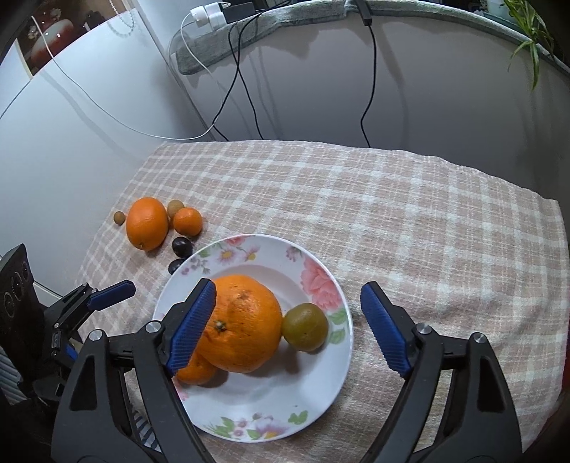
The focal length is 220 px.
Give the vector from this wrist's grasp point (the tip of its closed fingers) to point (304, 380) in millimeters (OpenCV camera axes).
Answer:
(12, 76, 1)

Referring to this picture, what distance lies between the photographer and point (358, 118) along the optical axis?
377mm

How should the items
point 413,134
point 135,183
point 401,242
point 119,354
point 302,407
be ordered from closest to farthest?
point 119,354, point 302,407, point 401,242, point 413,134, point 135,183

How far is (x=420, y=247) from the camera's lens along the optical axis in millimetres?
175

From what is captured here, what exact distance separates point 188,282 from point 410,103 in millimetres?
426

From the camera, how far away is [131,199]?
37.4 centimetres

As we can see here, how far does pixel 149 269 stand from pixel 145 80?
463mm

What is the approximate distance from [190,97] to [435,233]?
0.641 meters

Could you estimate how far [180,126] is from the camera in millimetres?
518

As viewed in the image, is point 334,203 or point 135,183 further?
point 135,183

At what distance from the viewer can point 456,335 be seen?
0.122 metres

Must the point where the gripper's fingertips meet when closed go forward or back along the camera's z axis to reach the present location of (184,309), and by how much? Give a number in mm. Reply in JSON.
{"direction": "back", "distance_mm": 46}

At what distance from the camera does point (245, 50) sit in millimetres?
329

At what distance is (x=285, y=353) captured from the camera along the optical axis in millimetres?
154

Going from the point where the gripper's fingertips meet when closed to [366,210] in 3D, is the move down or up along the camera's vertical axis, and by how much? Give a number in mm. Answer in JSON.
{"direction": "up", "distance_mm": 52}

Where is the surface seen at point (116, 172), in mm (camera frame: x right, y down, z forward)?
(-398, -125, 389)

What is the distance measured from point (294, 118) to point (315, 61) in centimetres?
15.2

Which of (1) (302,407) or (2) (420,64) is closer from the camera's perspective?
(1) (302,407)

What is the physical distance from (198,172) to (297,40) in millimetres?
290

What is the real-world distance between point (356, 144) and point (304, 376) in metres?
0.436

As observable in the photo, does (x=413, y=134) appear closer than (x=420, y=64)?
No

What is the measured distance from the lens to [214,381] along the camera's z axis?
0.487 ft

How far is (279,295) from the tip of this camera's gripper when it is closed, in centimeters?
5.9

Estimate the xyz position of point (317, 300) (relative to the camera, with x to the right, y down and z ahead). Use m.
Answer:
(0.023, 0.056, 0.158)

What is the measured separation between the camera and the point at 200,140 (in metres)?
0.595

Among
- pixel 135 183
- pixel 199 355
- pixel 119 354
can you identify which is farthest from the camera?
pixel 135 183

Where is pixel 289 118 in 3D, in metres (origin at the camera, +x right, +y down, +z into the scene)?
(0.006, -0.243, 0.454)
